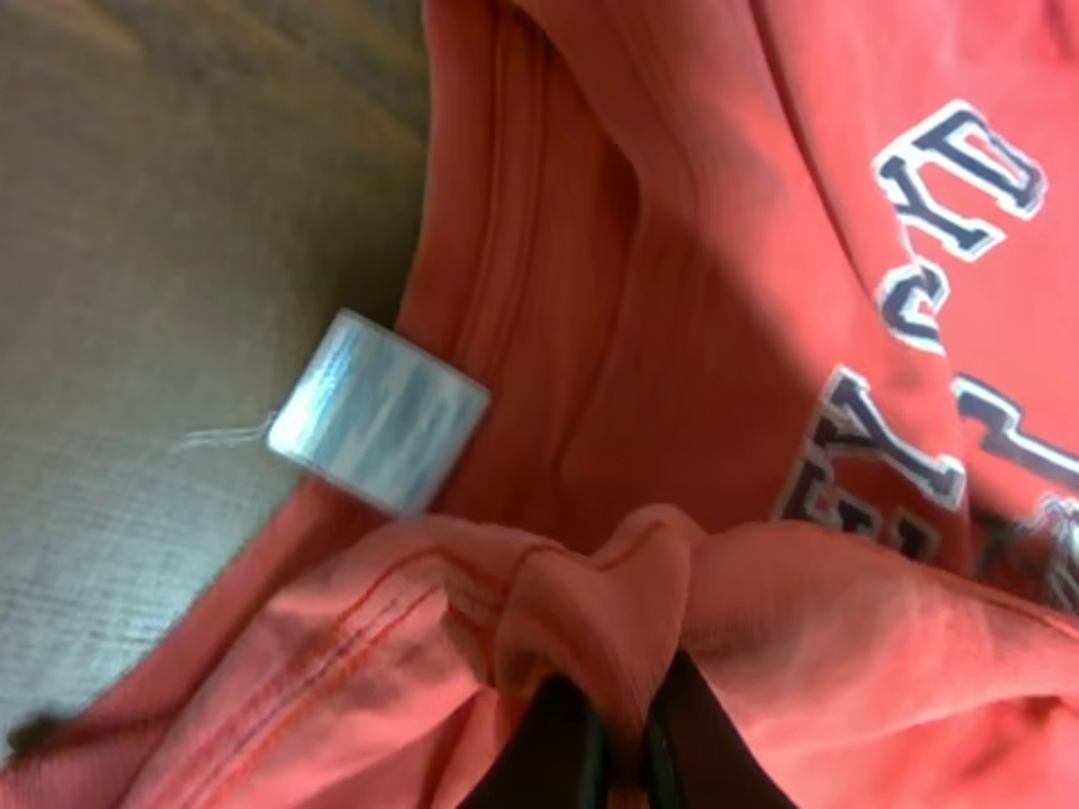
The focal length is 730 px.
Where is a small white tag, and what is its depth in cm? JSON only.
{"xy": [378, 410], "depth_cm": 15.8}
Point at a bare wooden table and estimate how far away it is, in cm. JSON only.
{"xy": [102, 248], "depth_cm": 14.0}
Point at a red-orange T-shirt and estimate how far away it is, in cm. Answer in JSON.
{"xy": [664, 268], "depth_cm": 17.7}
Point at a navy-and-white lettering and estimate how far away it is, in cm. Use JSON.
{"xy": [987, 412], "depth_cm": 22.8}
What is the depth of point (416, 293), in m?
0.161
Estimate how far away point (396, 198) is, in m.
0.158
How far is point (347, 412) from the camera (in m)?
0.155
